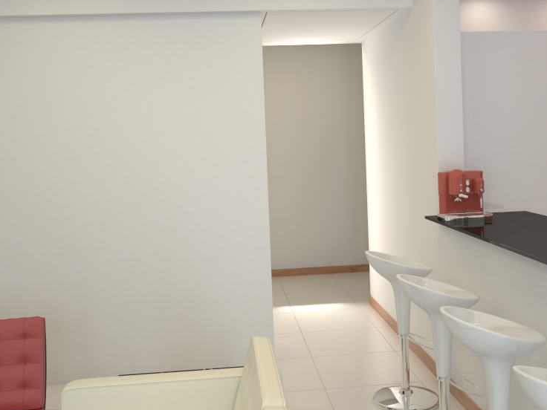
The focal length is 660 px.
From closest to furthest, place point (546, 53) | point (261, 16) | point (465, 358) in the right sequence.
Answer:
point (465, 358) → point (546, 53) → point (261, 16)

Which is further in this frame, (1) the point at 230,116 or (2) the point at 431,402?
(1) the point at 230,116

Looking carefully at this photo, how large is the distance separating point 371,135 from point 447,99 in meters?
2.05

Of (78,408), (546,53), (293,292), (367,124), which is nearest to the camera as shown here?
(78,408)

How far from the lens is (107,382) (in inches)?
117

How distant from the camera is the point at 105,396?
296 cm

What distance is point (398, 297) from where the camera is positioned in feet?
14.4

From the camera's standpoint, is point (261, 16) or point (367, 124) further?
point (367, 124)

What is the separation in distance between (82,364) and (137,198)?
132 cm

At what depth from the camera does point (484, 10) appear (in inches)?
263

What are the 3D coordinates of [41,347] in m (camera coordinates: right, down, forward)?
(-1.33, 0.82, 3.86)

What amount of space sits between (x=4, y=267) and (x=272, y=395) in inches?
132

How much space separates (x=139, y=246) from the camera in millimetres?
5045

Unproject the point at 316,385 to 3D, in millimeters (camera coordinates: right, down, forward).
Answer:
(316, 1301, 4854)

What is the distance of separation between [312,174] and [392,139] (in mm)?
2856

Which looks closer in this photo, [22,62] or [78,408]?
[78,408]

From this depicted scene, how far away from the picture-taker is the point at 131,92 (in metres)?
4.93

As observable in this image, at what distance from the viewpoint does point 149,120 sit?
4.96m

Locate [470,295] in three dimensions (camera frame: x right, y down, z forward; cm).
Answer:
(107, 49, 361)

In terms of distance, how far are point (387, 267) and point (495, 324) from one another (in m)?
1.22

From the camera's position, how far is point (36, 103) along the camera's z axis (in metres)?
4.88

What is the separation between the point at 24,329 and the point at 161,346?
145 cm

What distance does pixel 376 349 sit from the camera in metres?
5.58
